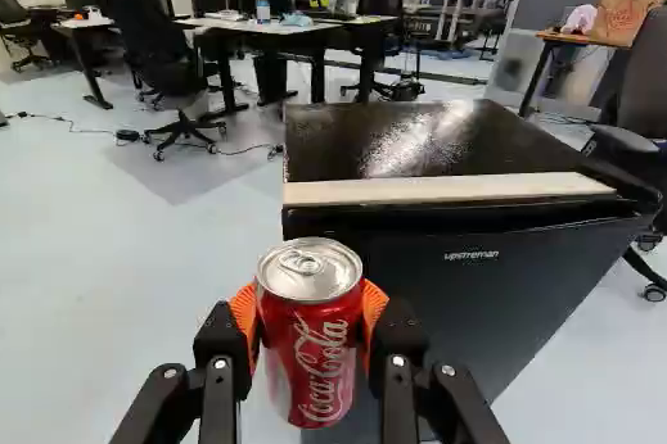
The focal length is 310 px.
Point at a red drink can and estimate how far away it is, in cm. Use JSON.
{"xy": [307, 279], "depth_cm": 15.7}
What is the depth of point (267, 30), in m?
1.69
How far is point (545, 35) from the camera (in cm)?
235.2
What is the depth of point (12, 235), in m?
1.60
